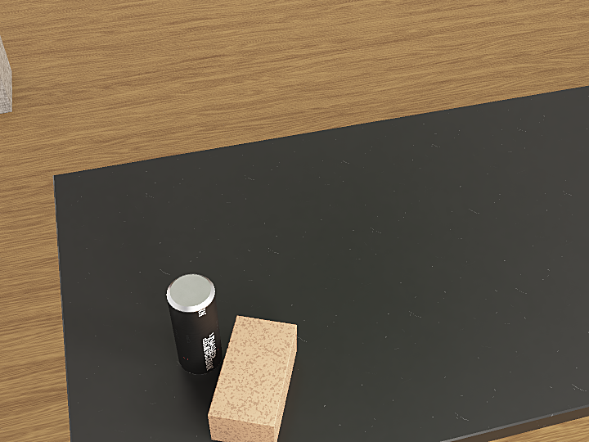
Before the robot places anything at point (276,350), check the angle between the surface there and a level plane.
About 0°
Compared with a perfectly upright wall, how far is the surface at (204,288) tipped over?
About 90°
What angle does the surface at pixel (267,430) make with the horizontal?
About 90°
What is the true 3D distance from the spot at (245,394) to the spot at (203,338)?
About 0.080 meters
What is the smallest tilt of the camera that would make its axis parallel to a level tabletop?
About 47°
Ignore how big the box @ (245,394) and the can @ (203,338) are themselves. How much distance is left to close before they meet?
About 0.014 meters
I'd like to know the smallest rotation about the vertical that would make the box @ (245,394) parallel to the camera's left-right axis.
About 79°
